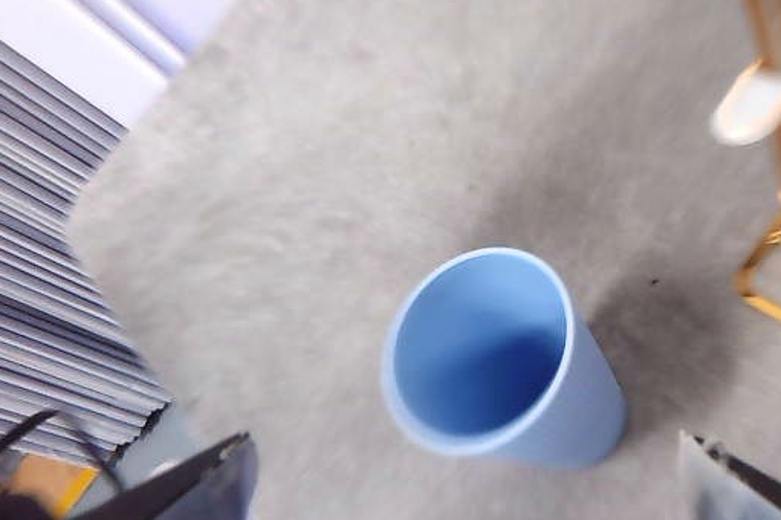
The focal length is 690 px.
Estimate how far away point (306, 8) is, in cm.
61.6
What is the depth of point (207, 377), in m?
0.489
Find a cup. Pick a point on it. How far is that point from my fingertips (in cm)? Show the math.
Where the fingertips would meet: pixel (486, 484), depth ~ 12.3 cm
Cup: pixel (494, 370), depth ~ 33.7 cm
Ahead = object depth - fingertip depth = 33.7 - 12.3 = 21.4 cm
Right of the fingertips ~ 0.5 cm
Down from the fingertips ~ -0.4 cm
Distance = sqrt(ahead**2 + right**2 + down**2) = sqrt(21.4**2 + 0.5**2 + (-0.4)**2) = 21.4 cm
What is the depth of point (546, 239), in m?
0.398
